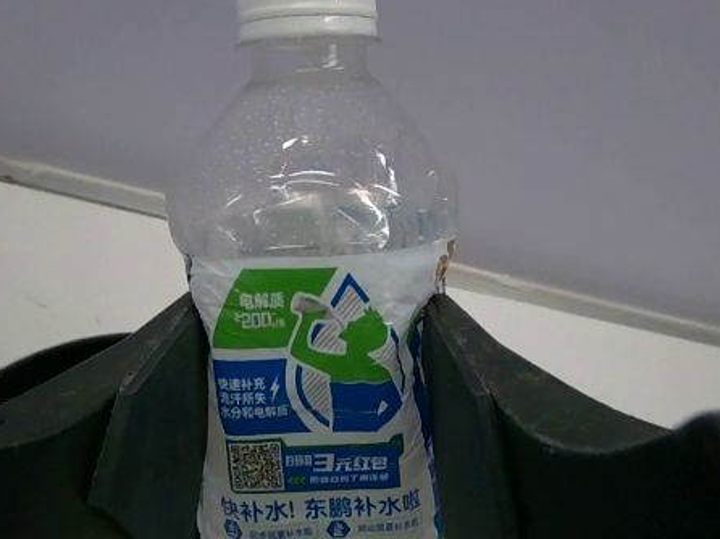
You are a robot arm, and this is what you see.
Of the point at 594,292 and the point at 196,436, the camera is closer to the point at 196,436.
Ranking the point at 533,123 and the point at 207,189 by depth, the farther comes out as the point at 533,123.
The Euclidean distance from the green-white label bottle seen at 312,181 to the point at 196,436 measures 5.6 centimeters.
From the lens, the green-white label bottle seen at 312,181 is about 12.4 centimeters away.
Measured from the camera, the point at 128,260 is 61.8 centimeters away.
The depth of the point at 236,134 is 13.1 centimeters.
